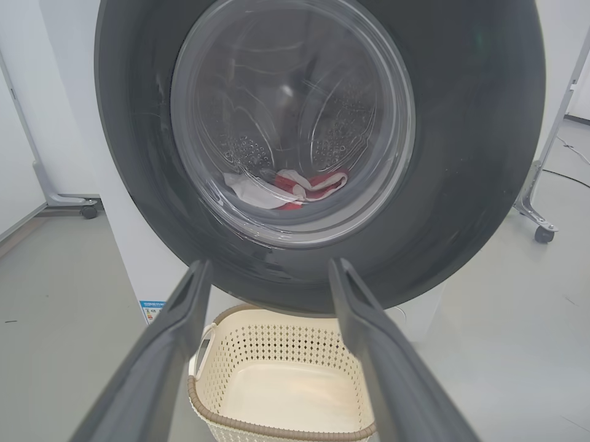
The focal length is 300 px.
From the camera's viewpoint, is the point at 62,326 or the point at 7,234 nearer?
the point at 62,326

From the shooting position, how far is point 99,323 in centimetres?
65.4

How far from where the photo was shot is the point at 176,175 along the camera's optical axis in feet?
1.401

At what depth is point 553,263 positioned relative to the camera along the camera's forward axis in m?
0.936

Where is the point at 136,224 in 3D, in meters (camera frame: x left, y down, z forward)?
(0.257, 0.005, 0.469)

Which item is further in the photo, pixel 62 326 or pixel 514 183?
pixel 62 326

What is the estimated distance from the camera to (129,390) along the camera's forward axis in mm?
58

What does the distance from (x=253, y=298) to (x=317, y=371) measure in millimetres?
257

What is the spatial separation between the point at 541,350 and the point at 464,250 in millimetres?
534

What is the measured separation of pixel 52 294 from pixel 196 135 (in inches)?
25.99

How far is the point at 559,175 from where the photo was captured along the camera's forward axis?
5.261ft

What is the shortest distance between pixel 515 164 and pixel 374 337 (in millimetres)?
279

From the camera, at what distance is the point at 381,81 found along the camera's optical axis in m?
0.397

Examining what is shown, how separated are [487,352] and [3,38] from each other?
4.981 feet

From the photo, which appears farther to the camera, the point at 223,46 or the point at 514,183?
the point at 223,46

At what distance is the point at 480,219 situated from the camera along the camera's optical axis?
31.3cm

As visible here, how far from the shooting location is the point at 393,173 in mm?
422

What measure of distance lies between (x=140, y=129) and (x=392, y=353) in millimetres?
422

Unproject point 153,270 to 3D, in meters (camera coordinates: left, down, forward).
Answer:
(0.251, 0.088, 0.511)

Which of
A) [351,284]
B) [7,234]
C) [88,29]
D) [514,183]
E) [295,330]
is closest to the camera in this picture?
[351,284]

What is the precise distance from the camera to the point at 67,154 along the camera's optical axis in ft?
3.269

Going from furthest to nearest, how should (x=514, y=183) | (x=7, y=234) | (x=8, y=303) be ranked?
(x=7, y=234), (x=8, y=303), (x=514, y=183)

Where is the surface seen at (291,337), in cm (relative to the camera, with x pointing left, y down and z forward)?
(0.7, 22.3, 56.3)
